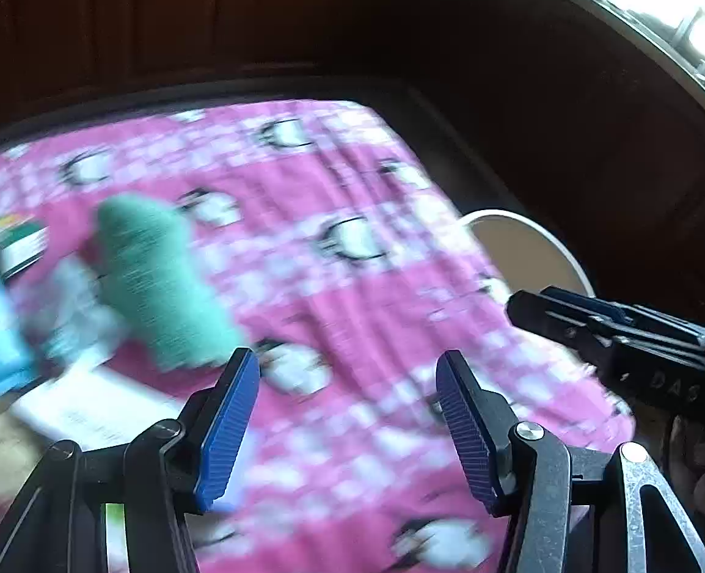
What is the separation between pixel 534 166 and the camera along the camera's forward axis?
1110mm

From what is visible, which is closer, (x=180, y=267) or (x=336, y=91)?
(x=180, y=267)

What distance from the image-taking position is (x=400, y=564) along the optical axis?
5.66 inches

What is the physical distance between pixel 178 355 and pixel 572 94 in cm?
120.3

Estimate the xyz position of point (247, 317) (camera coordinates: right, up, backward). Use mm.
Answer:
(-67, -20, -235)

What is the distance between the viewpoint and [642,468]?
0.06 m

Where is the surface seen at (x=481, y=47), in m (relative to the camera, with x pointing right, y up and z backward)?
(0.470, 0.850, -1.100)

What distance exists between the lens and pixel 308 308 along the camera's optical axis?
0.821 ft

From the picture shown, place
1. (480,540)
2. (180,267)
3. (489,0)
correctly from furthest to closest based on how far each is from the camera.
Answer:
(489,0) > (180,267) > (480,540)

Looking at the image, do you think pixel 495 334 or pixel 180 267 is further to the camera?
pixel 495 334

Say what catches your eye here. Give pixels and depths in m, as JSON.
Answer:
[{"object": "teal cloth", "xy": [156, 278], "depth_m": 0.189}, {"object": "pink penguin-print cloth", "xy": [352, 309], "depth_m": 0.259}]

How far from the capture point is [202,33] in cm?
92.4

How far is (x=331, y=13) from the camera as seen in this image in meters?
1.06

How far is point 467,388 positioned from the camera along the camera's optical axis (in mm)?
98

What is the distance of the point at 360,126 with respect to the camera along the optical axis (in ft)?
1.23

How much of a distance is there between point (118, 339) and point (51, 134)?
1.17 metres

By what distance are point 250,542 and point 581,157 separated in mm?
1202

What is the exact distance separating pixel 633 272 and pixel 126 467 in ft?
3.96
